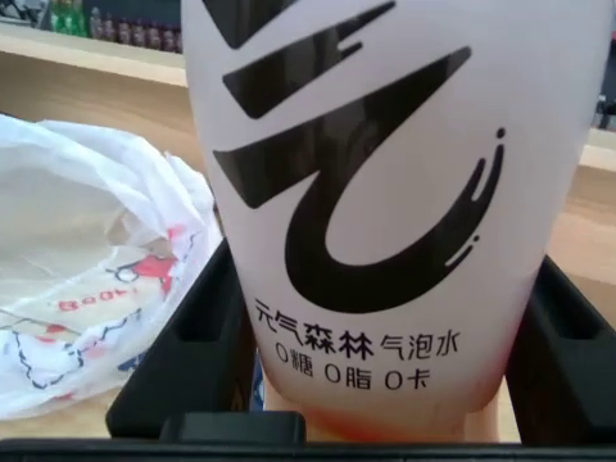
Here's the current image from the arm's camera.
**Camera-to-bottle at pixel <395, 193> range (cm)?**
Roughly 6 centimetres.

